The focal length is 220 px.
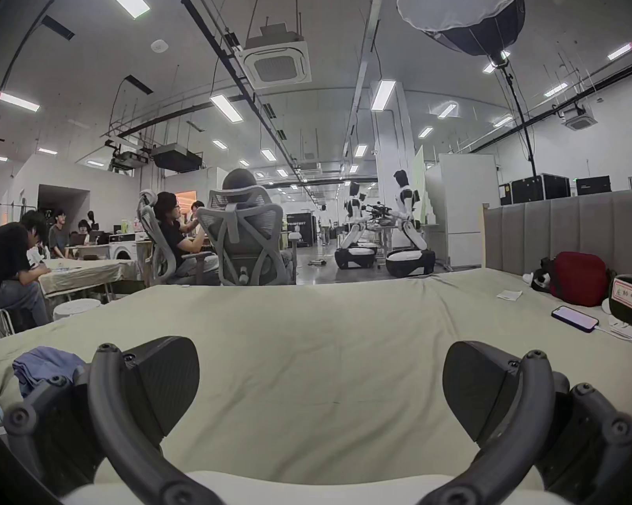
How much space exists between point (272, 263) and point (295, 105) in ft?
21.538

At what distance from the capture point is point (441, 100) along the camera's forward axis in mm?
5341

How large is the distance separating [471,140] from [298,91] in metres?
5.948

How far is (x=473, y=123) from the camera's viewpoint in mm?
5530

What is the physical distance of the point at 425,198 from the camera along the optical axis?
11.530 ft

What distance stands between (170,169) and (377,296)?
25.319 feet

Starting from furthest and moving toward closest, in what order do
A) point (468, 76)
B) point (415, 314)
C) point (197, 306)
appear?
point (468, 76) > point (197, 306) > point (415, 314)

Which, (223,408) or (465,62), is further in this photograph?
(465,62)

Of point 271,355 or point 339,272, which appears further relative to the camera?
point 339,272

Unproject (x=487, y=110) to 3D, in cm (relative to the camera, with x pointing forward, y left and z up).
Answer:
(517.2, -599.2, 484.9)

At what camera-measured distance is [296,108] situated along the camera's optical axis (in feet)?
20.069

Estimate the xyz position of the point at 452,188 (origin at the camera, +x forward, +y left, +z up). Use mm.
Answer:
(2745, -1973, 897)

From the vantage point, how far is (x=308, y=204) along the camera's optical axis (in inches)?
300.58

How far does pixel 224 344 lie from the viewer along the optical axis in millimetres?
517

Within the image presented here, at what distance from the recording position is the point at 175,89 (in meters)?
4.125

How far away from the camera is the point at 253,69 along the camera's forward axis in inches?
98.56

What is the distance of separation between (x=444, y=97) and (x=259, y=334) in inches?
326.10

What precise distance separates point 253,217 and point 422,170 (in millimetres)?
3407

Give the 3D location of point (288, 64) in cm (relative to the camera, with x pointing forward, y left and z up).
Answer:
(248.5, 42.4, 273.8)

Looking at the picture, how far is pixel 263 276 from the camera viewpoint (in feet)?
4.499

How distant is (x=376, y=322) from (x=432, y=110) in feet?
25.126

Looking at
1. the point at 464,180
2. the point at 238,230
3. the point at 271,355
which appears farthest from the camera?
the point at 464,180

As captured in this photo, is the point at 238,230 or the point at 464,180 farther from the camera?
the point at 464,180
